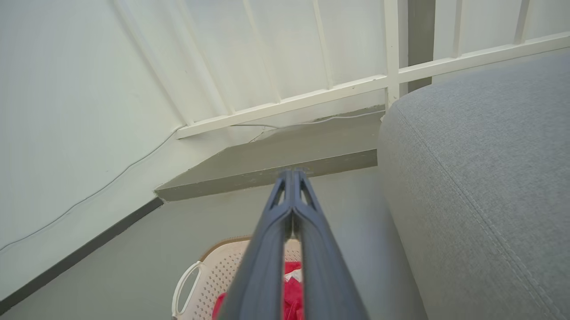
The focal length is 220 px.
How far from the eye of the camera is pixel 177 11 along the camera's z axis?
0.763 metres

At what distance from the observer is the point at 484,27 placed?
0.604 m

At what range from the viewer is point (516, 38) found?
589 mm

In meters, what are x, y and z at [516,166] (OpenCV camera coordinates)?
(0.223, 0.006, 0.198)

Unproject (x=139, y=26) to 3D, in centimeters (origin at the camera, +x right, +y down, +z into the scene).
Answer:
(-49.4, -45.4, 71.3)

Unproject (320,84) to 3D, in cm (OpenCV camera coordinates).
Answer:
(16.0, -33.5, 96.2)

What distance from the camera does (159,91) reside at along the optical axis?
0.822 metres

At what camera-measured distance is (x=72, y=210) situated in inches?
29.74

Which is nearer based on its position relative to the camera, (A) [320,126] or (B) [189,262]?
(B) [189,262]

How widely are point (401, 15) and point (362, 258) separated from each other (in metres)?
0.869

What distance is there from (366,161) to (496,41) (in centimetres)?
52.9

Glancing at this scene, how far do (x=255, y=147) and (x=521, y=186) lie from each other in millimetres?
853

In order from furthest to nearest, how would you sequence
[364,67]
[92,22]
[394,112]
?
1. [364,67]
2. [92,22]
3. [394,112]

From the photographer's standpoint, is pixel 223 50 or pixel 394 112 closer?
pixel 394 112

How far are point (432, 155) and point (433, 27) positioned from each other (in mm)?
739

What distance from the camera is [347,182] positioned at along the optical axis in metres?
0.705

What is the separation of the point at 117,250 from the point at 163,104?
22.96 inches

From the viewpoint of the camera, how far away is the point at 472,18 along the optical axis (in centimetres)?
59.4

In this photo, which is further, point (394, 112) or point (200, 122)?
point (200, 122)

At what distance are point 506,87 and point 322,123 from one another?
68.6 cm

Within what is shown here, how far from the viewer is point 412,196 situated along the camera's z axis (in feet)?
0.995

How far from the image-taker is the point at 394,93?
0.718 m

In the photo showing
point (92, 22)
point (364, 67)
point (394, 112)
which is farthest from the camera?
point (364, 67)
